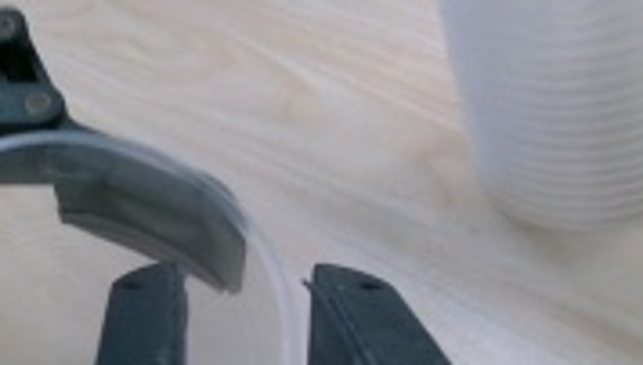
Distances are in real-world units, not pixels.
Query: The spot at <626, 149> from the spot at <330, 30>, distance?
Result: 15.7 cm
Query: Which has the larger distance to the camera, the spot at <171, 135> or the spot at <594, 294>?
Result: the spot at <171, 135>
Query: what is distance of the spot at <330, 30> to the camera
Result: 34.7 cm
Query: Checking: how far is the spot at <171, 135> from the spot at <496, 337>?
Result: 16.6 cm
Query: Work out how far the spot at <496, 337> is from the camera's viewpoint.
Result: 22.5 cm
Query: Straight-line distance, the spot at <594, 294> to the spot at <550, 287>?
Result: 1.1 cm
